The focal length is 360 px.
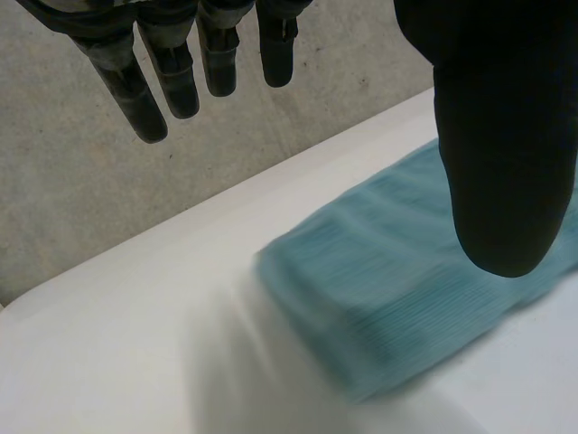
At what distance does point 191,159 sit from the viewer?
0.652 meters

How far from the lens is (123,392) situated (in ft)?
0.853

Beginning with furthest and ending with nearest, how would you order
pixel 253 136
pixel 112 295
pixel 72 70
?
pixel 253 136 > pixel 72 70 > pixel 112 295

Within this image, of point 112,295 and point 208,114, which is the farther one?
point 208,114

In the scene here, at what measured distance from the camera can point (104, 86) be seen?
22.59 inches

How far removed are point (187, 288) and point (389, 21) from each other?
68.2cm

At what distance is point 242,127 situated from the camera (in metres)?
0.672

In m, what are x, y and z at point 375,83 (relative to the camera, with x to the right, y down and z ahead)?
(0.182, -0.291, 0.753)

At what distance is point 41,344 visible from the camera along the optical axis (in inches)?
15.41

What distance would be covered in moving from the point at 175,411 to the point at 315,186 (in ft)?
1.173

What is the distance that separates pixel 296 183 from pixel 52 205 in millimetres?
408

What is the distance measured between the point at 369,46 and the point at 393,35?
2.46 inches

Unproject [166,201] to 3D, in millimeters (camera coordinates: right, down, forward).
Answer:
(-227, -35, 652)

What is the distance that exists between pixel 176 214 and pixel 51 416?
42.4 cm

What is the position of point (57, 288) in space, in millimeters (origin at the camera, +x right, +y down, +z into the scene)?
(-360, 107, 544)

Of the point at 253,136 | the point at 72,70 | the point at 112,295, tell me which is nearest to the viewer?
the point at 112,295

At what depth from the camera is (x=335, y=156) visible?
24.34 inches

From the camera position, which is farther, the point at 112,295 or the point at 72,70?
the point at 72,70

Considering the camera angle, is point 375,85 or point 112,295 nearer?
point 112,295

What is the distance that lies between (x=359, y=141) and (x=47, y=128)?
0.522 meters

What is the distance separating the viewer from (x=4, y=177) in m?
0.553

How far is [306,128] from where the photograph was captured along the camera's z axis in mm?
720

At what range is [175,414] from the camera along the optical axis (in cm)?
22.3
